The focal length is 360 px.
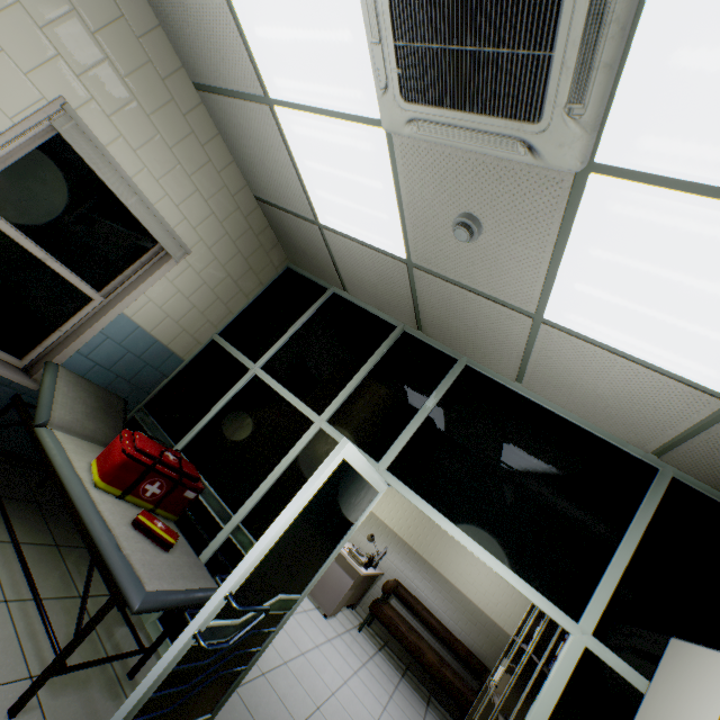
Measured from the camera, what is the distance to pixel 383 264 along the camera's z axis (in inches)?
118

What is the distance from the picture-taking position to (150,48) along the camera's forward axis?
2568mm

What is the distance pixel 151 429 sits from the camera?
3703 millimetres

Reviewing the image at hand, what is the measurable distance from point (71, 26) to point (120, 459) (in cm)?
275

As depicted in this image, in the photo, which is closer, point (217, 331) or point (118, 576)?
point (118, 576)

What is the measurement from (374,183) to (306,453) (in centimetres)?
222

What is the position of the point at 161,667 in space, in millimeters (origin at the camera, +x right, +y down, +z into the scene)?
(-976, 1512, 1770)

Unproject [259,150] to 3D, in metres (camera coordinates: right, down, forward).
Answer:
(-0.82, -1.70, 2.92)

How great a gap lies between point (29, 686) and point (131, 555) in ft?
2.07

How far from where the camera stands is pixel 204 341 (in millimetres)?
4105

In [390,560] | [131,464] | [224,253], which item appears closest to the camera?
[131,464]

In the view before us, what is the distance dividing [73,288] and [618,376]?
4112 millimetres

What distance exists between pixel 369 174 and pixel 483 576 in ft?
24.1

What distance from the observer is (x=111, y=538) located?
79.8 inches

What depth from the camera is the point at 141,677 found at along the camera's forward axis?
7.73ft

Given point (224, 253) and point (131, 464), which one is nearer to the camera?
point (131, 464)

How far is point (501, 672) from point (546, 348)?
357 centimetres

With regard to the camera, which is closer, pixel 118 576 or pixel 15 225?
pixel 118 576

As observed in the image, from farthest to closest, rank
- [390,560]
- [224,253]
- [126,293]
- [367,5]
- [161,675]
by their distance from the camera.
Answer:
[390,560] > [224,253] > [126,293] > [161,675] > [367,5]

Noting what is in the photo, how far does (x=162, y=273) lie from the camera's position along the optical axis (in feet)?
11.1

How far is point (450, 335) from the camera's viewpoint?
124 inches

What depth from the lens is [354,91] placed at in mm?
1858

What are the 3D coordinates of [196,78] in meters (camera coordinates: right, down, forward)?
(-1.24, -2.14, 2.73)
